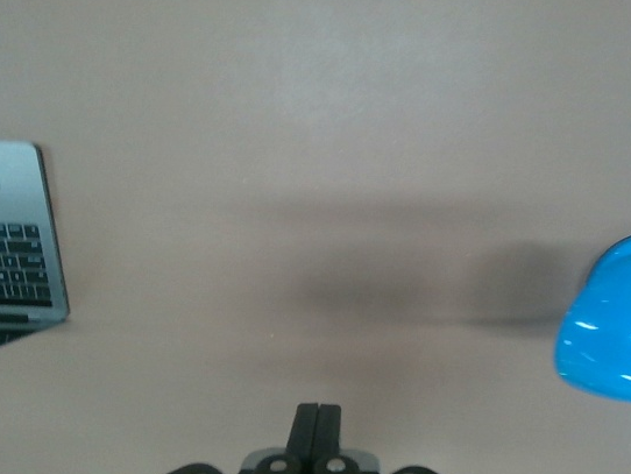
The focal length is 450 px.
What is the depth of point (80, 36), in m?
0.46
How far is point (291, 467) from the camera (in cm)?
11.7
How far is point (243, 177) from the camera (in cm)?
50.2
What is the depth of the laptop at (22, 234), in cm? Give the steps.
Actual size ~ 23.0 cm
Endpoints: (22, 142), (22, 330)
Size in the image = 330 - 142 = 188 px
Distance from the camera = focal length * actual size / size in the image = 450 * 23.0 / 188 = 55.1 cm
